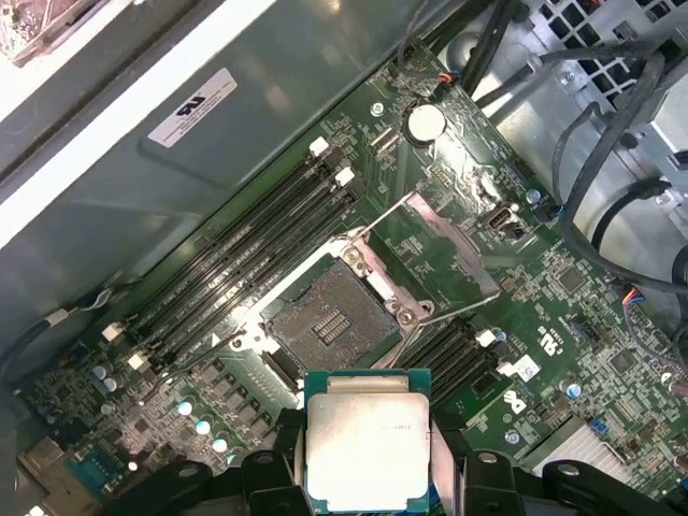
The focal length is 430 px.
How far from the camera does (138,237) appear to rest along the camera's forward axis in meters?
0.192

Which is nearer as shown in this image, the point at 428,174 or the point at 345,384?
the point at 345,384

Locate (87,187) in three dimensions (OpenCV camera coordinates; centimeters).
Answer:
(-7.2, -2.1, 11.9)

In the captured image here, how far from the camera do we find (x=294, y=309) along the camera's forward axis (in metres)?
0.241

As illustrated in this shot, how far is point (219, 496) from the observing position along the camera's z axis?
10.1 cm

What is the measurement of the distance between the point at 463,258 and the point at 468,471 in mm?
158

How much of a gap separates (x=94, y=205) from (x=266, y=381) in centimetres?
14.6

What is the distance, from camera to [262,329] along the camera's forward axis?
24.1 centimetres

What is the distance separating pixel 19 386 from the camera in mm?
230

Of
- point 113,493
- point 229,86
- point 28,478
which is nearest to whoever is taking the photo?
point 229,86

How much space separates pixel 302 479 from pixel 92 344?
0.569 ft

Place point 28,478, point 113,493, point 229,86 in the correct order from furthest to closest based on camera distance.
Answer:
1. point 113,493
2. point 28,478
3. point 229,86

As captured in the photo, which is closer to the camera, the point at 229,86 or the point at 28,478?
the point at 229,86

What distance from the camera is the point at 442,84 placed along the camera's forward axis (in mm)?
225

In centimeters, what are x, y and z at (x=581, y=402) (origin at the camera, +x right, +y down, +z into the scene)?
(14.2, 8.3, 25.2)

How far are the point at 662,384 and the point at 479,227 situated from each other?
14.7cm

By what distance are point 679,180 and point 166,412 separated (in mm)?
279

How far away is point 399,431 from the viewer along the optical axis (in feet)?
0.467

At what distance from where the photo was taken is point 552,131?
10.07 inches

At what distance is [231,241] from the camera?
24.1 cm

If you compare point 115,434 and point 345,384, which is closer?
point 345,384

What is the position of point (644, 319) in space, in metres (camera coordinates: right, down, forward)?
(0.178, 0.034, 0.250)

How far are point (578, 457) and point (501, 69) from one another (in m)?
0.232
